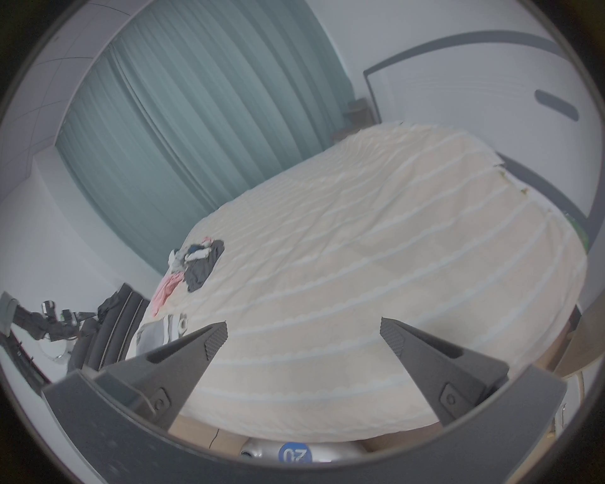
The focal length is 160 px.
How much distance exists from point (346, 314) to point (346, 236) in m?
0.208

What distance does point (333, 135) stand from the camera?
1.432 m

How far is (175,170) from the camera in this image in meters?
1.307

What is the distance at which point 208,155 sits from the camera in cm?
132.1

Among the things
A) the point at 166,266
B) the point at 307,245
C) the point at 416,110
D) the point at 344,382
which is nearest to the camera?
the point at 344,382

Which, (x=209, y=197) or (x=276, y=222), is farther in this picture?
(x=209, y=197)

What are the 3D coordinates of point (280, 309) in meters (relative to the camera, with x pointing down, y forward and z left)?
(0.160, 0.372, 0.050)

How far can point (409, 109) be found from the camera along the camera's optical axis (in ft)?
2.214

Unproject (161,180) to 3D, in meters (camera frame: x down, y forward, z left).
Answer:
(-0.660, 1.330, 1.502)

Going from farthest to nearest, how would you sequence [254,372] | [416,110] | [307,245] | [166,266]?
[166,266]
[416,110]
[307,245]
[254,372]

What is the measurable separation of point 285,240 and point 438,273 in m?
0.441

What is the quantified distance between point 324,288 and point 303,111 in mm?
1558

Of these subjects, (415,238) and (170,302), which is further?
(170,302)

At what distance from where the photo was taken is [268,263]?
1.677 ft

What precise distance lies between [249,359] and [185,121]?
6.038 feet

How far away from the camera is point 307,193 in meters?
0.758

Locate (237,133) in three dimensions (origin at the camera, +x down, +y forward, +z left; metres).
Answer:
(-0.997, 1.255, 0.588)

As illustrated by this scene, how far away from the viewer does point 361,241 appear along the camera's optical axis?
1.273 ft

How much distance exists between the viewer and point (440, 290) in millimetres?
223

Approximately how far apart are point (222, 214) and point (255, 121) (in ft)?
2.897

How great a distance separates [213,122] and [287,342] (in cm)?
172.5

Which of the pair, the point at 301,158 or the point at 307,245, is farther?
the point at 301,158

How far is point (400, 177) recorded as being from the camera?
0.416 meters
